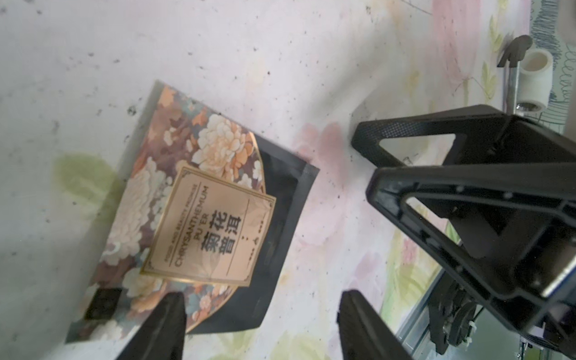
Quick one: pixel (205, 25) nearer the lens than pixel (418, 313)?
Yes
dist pixel (418, 313) to pixel (205, 25)?
About 30.5 centimeters
Could you check which is nearer to the camera, pixel (331, 271) or pixel (263, 278)?
Pixel (263, 278)
If you measured from the camera, would pixel (517, 325) or pixel (195, 246) be closer?
Pixel (195, 246)
Please determine how far apart pixel (263, 278) and pixel (517, 325) are.
About 10.9 centimeters
